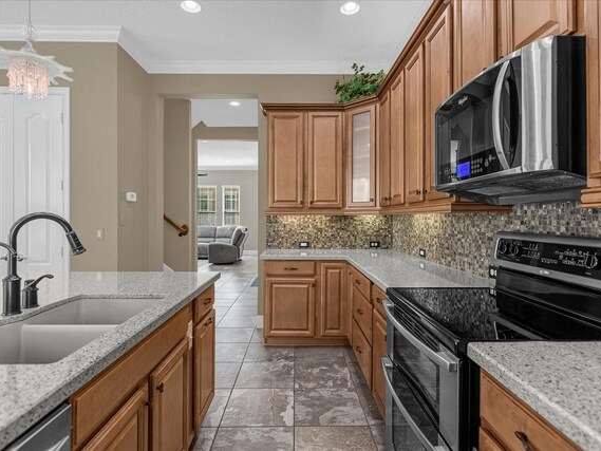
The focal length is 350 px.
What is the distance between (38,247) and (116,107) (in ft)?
5.02

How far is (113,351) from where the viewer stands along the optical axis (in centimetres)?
94

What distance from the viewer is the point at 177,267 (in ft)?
18.1

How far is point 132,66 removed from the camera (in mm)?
3659

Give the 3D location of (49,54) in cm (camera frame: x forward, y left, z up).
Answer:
(341, 243, 165)

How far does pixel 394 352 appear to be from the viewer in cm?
166

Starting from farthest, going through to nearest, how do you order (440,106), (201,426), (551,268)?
1. (201,426)
2. (440,106)
3. (551,268)

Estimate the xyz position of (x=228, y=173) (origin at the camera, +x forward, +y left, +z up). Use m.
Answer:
(12.76, 2.60, 1.87)

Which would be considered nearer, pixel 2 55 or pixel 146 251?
pixel 2 55

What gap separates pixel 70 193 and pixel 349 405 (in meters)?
3.12

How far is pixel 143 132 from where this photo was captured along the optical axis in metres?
3.92

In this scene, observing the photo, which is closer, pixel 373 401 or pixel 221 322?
pixel 373 401

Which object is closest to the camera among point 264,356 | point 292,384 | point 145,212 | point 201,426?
point 201,426

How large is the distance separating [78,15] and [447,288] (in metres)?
3.71

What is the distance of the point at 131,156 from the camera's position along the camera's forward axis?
12.1ft

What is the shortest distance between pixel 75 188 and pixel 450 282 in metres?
3.38

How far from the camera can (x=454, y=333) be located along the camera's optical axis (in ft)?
3.58

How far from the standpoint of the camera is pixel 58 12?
10.1ft

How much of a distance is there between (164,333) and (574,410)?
128 cm

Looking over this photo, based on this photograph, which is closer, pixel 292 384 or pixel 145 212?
pixel 292 384

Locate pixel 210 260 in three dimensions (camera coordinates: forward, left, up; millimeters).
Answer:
(9551, 2431, -945)

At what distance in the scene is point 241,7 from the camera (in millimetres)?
2952

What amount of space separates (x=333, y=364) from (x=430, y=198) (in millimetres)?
1714
